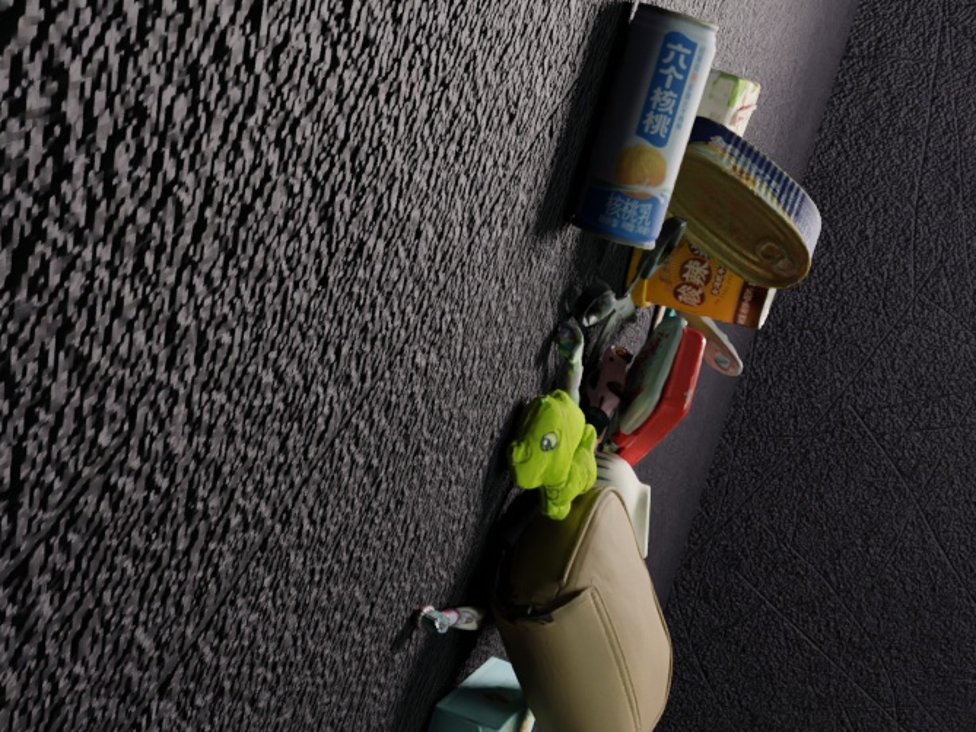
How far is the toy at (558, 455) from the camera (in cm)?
87.8
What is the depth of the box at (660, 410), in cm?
107.7
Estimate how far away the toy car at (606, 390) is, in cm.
104.6
